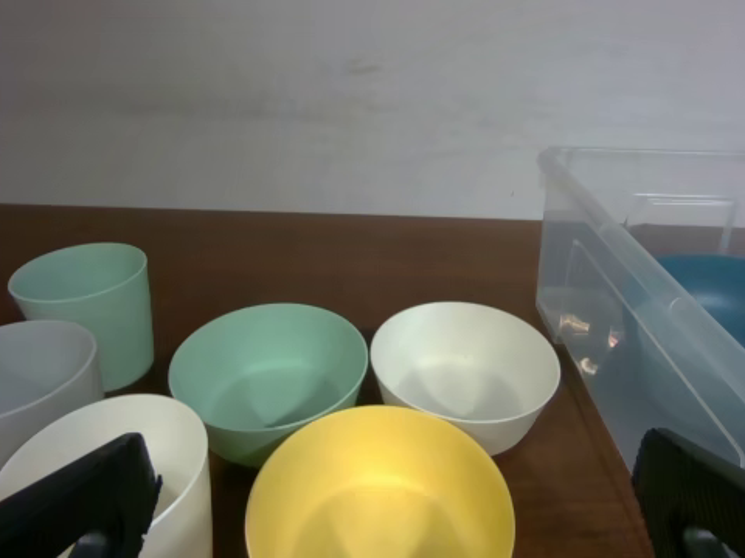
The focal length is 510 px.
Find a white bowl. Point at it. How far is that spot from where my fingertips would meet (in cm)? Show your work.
Where the fingertips would meet: pixel (395, 458), depth ≈ 9.5 cm
White bowl: pixel (466, 365), depth ≈ 37.9 cm
Forward = object depth − fingertip depth = 37.9 − 9.5 = 28.4 cm
Right of the fingertips ≈ 5.0 cm
Down from the fingertips ≈ 3.0 cm
Total distance = √(forward² + right² + down²) = √(28.4² + 5.0² + 3.0²) = 29.0 cm
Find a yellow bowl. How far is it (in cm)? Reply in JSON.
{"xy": [379, 487], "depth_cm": 28.3}
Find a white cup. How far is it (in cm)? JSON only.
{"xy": [11, 378], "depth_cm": 27.5}
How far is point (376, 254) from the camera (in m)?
0.540
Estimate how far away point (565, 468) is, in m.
0.306
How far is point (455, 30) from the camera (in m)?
0.522
